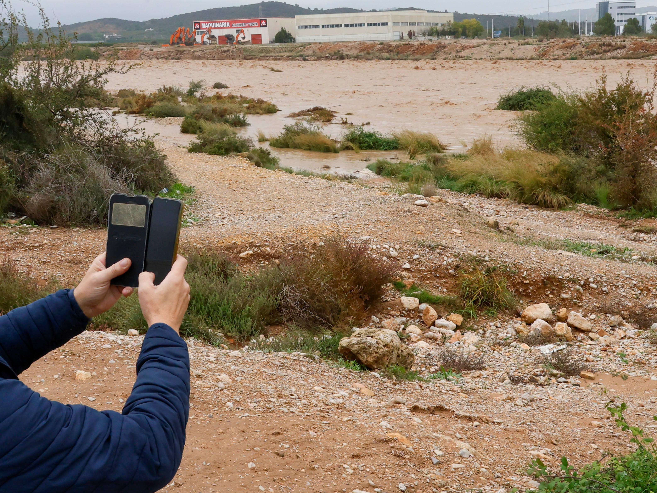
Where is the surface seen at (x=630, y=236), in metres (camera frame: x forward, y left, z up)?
(11.40, -4.69, 0.16)

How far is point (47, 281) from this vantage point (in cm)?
743

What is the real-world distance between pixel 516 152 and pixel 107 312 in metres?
11.4

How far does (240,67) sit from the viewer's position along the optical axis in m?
71.9

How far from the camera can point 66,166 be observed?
35.5 feet

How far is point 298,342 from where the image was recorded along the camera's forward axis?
6394 millimetres

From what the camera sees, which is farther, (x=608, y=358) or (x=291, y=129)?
(x=291, y=129)

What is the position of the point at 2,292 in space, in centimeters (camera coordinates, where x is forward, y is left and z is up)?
(651, 275, -39)

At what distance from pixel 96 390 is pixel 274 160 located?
547 inches

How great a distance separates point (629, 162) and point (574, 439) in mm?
10089

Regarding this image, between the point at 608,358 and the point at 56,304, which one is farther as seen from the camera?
the point at 608,358

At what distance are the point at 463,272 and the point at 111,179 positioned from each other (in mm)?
5637

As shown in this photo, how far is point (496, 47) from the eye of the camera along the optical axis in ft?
245

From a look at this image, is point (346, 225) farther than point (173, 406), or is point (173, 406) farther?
point (346, 225)

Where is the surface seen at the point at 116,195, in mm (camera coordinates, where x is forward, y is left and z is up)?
(1884, 519, 124)

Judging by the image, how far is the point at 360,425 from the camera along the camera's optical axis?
4.51 meters

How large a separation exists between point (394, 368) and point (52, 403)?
470 cm

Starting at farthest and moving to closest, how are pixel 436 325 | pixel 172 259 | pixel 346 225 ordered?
1. pixel 346 225
2. pixel 436 325
3. pixel 172 259

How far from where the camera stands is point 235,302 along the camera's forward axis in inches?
271

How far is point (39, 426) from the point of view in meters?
1.26

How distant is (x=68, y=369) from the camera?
197 inches

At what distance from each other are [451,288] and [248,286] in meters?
2.30

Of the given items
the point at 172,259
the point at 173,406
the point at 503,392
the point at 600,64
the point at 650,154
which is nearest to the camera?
the point at 173,406
